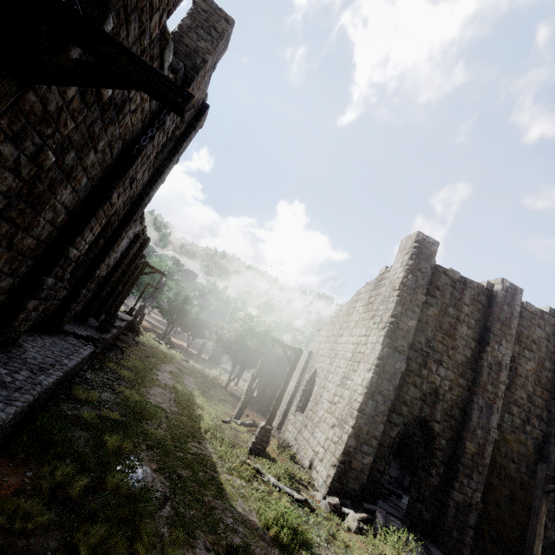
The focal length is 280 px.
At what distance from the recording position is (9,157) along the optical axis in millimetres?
3934

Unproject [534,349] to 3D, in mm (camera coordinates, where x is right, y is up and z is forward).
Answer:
(12885, -3629, 13906)

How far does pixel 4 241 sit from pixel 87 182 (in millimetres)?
2481

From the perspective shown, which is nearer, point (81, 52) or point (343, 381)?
point (81, 52)

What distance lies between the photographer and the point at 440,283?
13781mm

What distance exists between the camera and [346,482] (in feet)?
35.0

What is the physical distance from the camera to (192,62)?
31.1ft

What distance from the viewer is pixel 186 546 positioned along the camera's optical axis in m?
4.86

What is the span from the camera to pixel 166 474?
684 cm

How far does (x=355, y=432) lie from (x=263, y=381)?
22.6 metres

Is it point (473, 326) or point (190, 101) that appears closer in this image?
point (190, 101)

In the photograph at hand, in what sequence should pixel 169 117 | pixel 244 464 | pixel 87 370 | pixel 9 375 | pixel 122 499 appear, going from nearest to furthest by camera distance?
pixel 122 499, pixel 9 375, pixel 169 117, pixel 244 464, pixel 87 370

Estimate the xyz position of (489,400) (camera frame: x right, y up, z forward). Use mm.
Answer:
(9527, -5514, 12469)

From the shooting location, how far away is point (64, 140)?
532 cm

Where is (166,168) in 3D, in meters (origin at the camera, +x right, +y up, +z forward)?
(-5.34, 5.22, 13.30)

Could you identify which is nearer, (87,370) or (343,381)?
(87,370)

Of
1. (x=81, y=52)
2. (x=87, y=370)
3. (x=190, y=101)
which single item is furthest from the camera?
(x=87, y=370)

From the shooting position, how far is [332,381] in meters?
15.6

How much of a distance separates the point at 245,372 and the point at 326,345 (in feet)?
150

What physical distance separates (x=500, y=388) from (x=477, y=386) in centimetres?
113

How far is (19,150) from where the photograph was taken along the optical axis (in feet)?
13.2

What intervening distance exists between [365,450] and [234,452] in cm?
517

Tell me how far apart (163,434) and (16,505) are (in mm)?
5463
